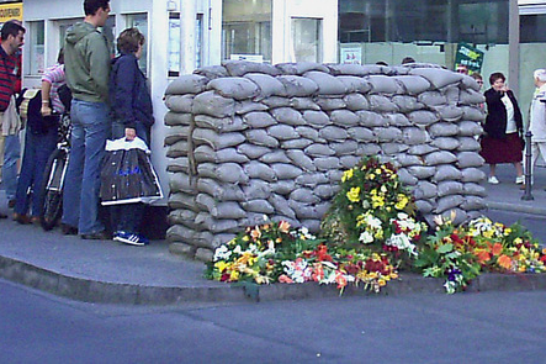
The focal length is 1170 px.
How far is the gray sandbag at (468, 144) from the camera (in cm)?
1019.5
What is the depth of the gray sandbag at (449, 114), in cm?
1004.7
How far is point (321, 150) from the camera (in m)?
9.453
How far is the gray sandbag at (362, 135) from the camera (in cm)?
963.3
